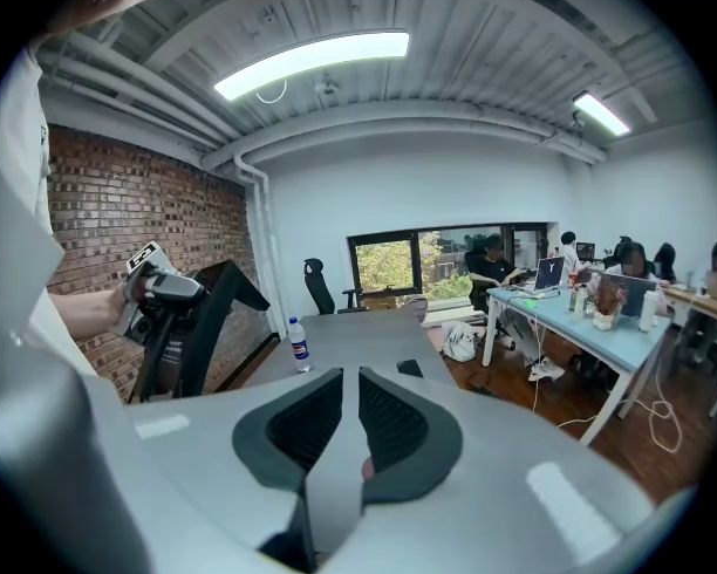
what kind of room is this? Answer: An office or workspace
Check whether the spot at (x=222, y=294) lies at a greater depth than pixel (x=254, y=200). Answer: no
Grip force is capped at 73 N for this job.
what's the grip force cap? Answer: The grip force cap is 73 N.
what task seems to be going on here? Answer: Someone seems to be using hand-held grippers to handle a plastic drink bottle.
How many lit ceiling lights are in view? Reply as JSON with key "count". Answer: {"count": 2}
